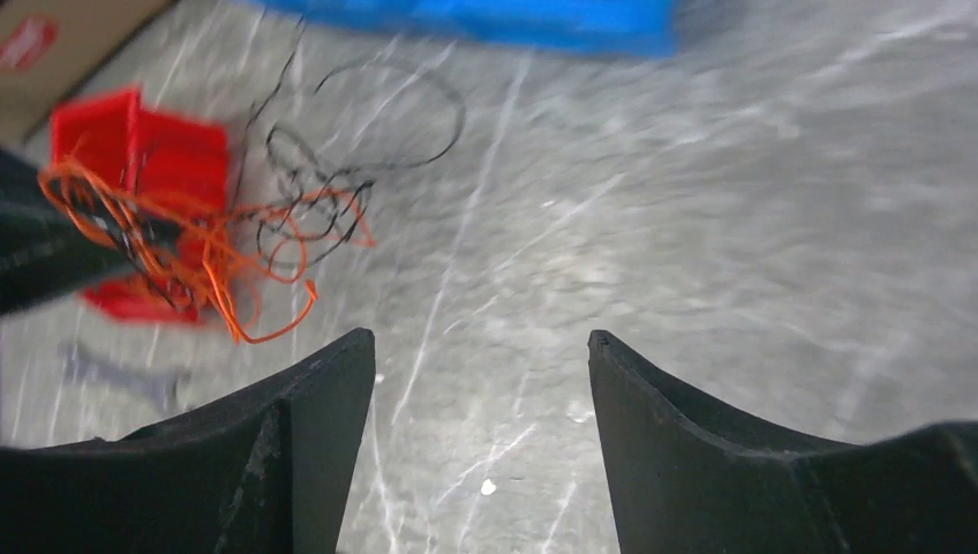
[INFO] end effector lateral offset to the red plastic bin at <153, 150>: 25.3 centimeters to the left
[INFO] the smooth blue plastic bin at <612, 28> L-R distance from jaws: 5.9 centimeters to the right
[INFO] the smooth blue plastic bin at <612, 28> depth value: 23.1 centimeters
